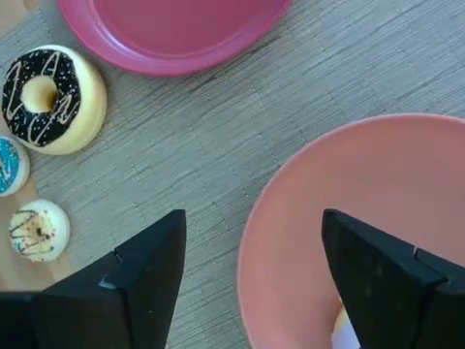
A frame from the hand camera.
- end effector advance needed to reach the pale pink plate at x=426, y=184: 81 mm
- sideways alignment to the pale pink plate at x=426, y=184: right by 108 mm
